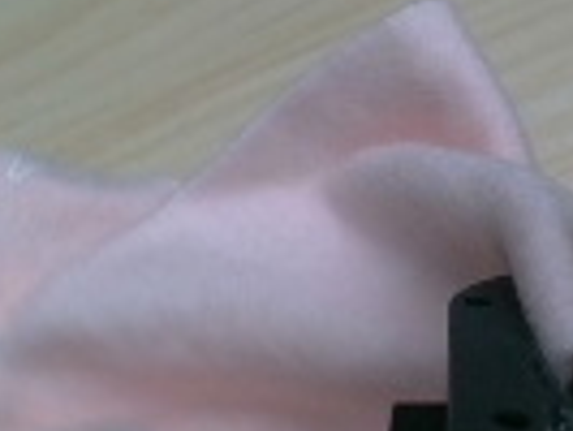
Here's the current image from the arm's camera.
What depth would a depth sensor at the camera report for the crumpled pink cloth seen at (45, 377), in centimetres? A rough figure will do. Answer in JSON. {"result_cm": 14}
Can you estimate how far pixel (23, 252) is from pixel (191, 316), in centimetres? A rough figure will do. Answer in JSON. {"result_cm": 3}
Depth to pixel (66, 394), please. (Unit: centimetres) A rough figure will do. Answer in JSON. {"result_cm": 14}
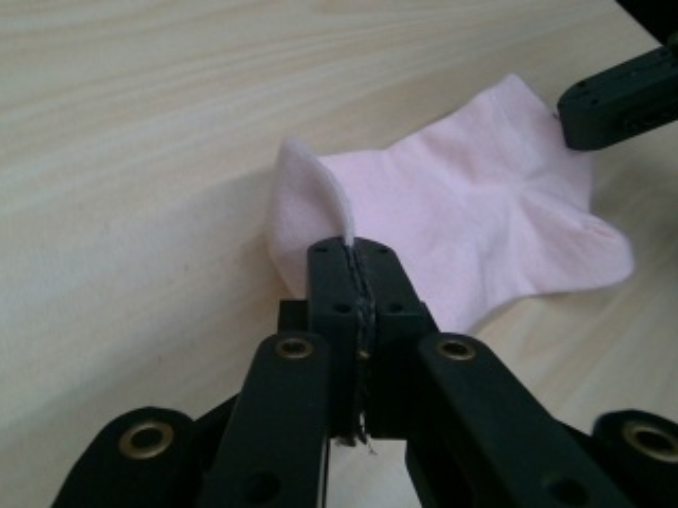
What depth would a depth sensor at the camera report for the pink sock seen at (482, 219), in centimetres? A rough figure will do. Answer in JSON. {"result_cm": 19}
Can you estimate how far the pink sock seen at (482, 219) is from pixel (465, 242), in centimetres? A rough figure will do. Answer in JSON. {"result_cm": 2}
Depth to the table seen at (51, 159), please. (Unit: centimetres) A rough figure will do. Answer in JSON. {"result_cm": 13}
